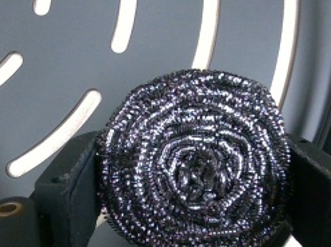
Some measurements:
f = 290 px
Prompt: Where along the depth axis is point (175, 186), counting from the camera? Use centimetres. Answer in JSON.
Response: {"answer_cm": 8.1}

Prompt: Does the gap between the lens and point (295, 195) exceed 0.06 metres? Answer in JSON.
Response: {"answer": true}

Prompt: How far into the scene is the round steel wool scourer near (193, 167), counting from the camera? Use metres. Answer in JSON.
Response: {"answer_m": 0.081}

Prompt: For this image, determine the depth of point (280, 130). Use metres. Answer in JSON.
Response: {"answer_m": 0.085}

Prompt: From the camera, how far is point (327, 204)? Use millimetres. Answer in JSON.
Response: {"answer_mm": 71}

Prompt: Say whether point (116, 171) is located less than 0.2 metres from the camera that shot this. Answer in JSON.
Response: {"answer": true}

